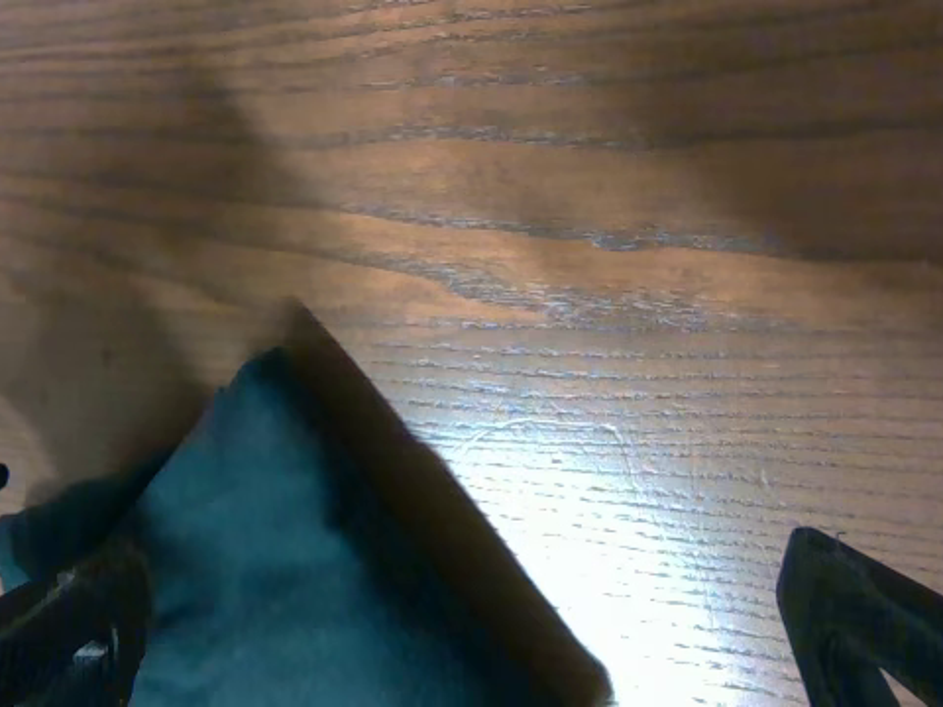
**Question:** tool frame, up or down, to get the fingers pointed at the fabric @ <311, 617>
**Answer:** down

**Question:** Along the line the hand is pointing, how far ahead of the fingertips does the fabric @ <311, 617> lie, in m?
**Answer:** approx. 0.065 m

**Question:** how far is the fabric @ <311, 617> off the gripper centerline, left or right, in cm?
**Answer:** 4.4 cm left

